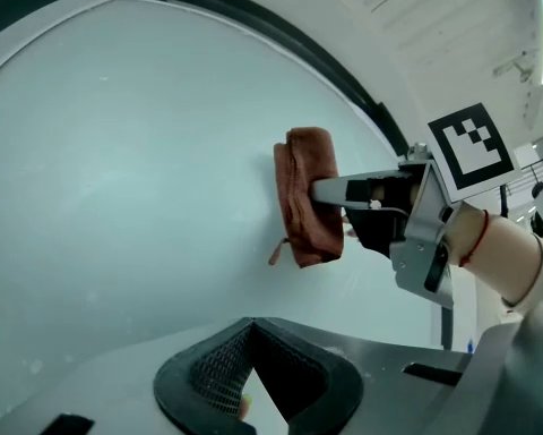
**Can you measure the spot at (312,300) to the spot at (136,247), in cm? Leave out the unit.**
18.7

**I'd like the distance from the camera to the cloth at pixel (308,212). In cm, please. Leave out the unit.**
19.1

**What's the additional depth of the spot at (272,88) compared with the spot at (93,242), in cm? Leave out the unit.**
22.6

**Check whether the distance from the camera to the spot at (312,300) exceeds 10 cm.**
Yes

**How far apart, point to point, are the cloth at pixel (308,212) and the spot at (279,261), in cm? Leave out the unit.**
6.2

